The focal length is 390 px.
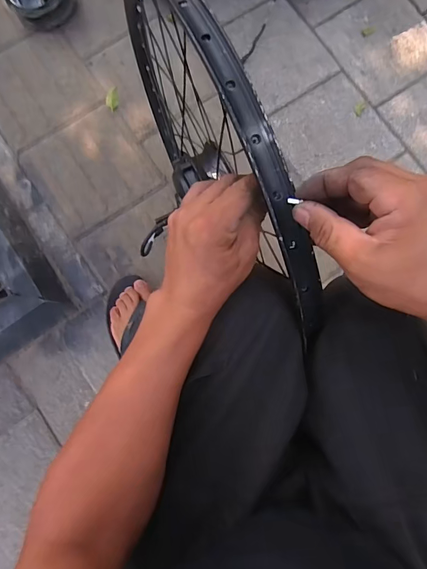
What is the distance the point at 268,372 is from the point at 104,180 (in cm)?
66.1

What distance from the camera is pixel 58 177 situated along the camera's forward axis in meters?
0.85

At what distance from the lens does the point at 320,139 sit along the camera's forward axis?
88.0cm

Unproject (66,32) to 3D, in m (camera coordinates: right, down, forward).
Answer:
(-0.340, -0.585, 0.888)

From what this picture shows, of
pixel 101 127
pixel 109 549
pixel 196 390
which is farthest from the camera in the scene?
pixel 101 127

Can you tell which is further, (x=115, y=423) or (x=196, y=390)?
(x=196, y=390)

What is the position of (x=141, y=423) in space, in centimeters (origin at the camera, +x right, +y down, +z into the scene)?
(-6.0, 11.6, 32.2)

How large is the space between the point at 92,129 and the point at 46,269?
33.7 centimetres

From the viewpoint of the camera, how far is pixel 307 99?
89.9cm

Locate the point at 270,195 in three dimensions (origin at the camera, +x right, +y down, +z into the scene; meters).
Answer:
(0.047, -0.073, 0.319)

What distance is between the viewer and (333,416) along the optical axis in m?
0.37

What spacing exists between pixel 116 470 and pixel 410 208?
11.39 inches

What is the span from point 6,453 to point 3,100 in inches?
30.58

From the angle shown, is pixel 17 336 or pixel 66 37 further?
pixel 66 37

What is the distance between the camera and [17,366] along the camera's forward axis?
2.665ft

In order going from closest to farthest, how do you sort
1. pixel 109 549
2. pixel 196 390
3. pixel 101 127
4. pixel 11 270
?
pixel 109 549
pixel 196 390
pixel 11 270
pixel 101 127

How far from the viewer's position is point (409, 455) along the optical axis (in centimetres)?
34.0

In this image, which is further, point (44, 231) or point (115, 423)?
point (44, 231)

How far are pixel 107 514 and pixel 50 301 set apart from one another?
1.924ft

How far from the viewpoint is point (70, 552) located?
0.910 feet

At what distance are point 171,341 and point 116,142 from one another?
0.68 metres

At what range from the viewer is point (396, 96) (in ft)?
2.94

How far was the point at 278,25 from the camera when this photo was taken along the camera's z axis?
0.91 m
